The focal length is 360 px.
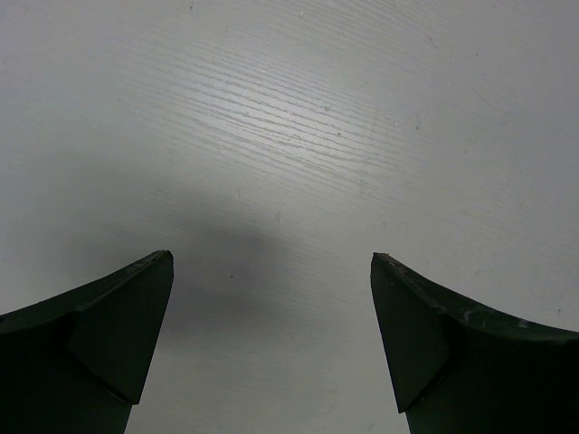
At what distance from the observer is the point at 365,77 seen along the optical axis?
24.2 centimetres

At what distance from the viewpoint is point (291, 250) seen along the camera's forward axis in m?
0.254

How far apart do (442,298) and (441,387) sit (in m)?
0.022

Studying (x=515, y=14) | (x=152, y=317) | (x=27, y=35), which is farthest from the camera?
(x=515, y=14)

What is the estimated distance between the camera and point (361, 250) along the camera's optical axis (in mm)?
262

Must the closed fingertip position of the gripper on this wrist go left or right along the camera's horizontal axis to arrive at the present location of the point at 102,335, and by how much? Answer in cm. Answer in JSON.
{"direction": "left", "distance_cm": 4.3}

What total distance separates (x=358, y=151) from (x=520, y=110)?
0.130m

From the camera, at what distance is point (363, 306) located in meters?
0.269

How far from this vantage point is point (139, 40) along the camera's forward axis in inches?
8.58

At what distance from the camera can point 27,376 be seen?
0.067 metres

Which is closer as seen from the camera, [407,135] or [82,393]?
[82,393]

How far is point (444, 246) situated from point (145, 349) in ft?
0.752

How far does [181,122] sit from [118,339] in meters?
0.161

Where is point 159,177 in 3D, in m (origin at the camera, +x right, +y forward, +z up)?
(-0.081, 0.232, 0.028)

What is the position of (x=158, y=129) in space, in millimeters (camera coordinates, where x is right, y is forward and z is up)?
(-80, 228, 58)

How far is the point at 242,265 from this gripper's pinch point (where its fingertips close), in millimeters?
104

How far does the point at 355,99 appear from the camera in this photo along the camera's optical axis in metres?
0.244

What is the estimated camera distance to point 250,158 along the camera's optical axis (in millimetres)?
239

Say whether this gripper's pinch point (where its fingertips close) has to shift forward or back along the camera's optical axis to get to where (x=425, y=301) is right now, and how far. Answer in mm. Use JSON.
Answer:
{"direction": "back", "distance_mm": 59}

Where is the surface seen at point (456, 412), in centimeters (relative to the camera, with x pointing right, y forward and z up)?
(3.8, 7.7, -4.2)

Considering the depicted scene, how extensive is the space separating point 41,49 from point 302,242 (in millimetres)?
203

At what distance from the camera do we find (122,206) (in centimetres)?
23.2

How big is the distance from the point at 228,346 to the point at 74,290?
0.175 meters

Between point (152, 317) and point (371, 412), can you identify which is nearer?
point (152, 317)

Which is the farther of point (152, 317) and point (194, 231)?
point (194, 231)

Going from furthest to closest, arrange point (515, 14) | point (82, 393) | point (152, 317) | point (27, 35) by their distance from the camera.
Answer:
point (515, 14)
point (27, 35)
point (152, 317)
point (82, 393)

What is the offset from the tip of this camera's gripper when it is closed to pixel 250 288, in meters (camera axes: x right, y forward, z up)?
(-0.018, 0.104, -0.032)
